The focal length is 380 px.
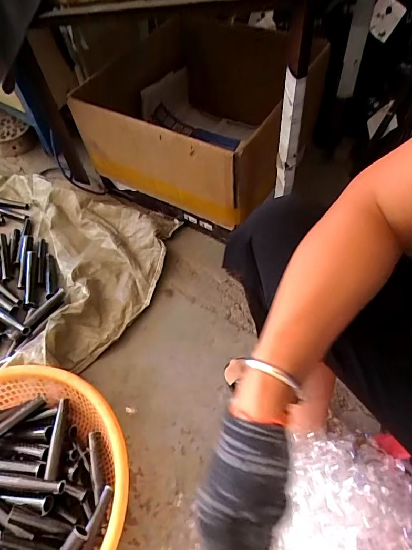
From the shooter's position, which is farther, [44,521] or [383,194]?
[44,521]

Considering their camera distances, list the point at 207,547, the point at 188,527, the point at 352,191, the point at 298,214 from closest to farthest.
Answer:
the point at 207,547 → the point at 352,191 → the point at 298,214 → the point at 188,527

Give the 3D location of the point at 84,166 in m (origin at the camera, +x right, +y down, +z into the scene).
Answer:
(-0.334, -0.297, 1.046)

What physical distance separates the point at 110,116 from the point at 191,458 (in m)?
0.70

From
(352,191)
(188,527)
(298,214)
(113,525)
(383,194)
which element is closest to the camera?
(383,194)

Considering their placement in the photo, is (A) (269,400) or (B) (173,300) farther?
(B) (173,300)

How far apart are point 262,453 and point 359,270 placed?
16.4 centimetres

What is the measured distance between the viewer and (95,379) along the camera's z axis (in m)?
0.77

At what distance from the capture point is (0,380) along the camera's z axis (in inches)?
26.81

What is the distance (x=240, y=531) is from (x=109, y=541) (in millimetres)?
350

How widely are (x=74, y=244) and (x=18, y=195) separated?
0.801 feet

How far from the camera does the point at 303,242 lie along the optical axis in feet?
1.15

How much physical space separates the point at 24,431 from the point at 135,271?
39.4 cm

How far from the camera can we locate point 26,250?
95.0 cm

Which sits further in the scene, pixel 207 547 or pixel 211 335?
pixel 211 335

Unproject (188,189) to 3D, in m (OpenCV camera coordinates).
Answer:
(-0.039, -0.196, 0.868)

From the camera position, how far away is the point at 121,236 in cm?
98.0

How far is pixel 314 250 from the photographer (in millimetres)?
332

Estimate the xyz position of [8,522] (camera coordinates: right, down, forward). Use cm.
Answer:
(-30.1, 37.8, 58.2)

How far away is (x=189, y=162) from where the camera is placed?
77.6cm

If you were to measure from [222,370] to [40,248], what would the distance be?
552 mm

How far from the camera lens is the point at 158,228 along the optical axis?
94.6 cm

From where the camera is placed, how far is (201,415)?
73.6cm
